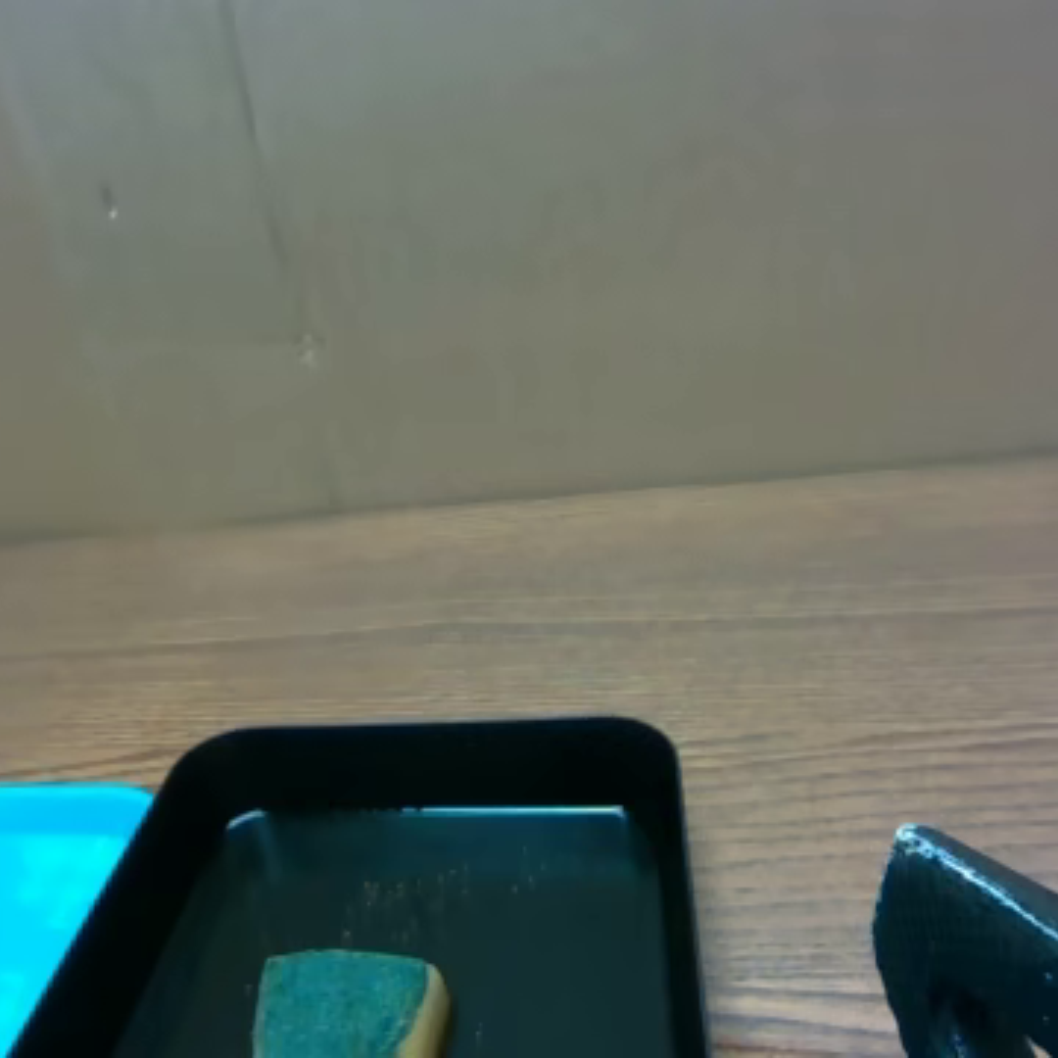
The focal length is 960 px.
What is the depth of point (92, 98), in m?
0.560
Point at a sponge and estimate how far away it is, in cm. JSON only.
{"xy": [354, 1003], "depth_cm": 26.3}
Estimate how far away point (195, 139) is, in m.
0.562
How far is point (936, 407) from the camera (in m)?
0.573
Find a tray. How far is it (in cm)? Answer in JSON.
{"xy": [465, 847], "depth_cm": 35.0}
